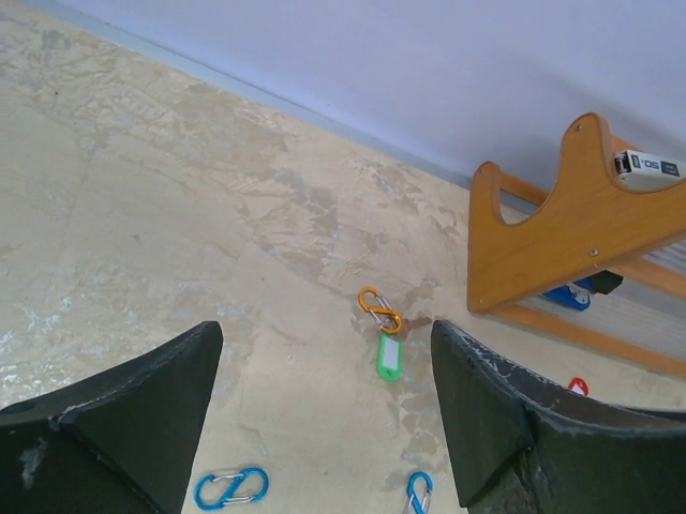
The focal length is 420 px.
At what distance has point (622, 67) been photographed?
1.256 feet

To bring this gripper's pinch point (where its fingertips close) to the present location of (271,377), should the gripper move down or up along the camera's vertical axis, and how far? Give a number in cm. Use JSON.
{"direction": "down", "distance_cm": 7.0}

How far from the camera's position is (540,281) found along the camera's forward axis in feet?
1.165

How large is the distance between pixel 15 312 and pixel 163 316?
0.095 m

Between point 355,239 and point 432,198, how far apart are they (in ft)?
0.398

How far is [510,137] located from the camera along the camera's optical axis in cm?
47.6

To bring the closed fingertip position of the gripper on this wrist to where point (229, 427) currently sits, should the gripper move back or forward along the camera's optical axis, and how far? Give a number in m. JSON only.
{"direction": "forward", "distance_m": 0.165}

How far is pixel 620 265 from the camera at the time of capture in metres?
0.310

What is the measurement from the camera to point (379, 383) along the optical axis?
373 mm

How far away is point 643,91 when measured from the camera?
0.400 metres

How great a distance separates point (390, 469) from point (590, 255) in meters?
0.236

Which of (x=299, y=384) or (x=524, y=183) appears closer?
(x=299, y=384)

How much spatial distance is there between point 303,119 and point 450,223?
203mm

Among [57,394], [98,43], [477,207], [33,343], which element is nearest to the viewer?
[57,394]

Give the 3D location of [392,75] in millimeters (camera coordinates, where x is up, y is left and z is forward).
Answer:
(191, -46, 429)

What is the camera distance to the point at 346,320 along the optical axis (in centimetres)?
38.4

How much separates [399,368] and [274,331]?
116mm

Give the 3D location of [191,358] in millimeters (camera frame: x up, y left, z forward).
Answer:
(-27, 44, 116)

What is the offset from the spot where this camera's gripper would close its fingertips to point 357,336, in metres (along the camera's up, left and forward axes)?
(-0.045, -0.016, 0.234)

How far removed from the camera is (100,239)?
1.070 ft

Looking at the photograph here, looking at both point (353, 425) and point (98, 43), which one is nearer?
point (353, 425)

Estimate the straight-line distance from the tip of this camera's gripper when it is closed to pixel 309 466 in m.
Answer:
0.224

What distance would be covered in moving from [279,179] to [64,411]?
14.13 inches

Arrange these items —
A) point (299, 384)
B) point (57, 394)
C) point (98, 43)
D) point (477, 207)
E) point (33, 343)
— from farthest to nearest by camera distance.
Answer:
point (477, 207) > point (98, 43) > point (299, 384) > point (33, 343) > point (57, 394)

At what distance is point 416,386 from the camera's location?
0.387 metres

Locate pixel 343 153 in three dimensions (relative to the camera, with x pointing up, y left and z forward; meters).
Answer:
(0.117, 0.005, 0.457)

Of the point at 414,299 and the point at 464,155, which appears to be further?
the point at 464,155
